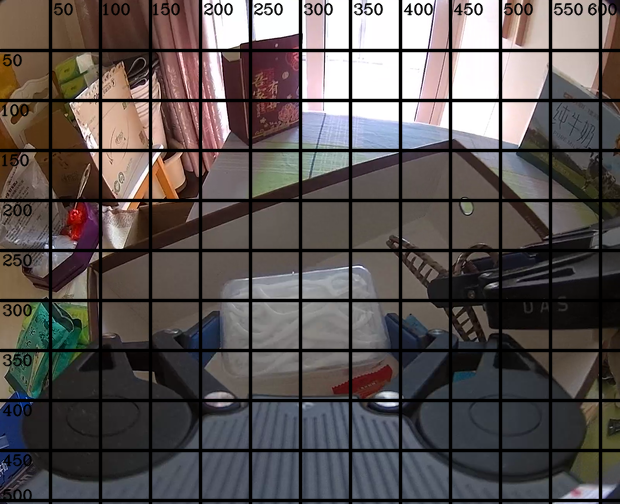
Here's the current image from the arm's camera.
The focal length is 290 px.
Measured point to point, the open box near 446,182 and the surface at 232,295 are 25.5 cm apart.
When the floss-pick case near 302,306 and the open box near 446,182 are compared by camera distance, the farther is the open box.
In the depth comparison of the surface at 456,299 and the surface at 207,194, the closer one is the surface at 456,299.
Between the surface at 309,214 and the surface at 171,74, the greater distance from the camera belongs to the surface at 171,74.
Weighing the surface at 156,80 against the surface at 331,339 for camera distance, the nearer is the surface at 331,339.
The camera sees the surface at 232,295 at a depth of 14.4 cm.
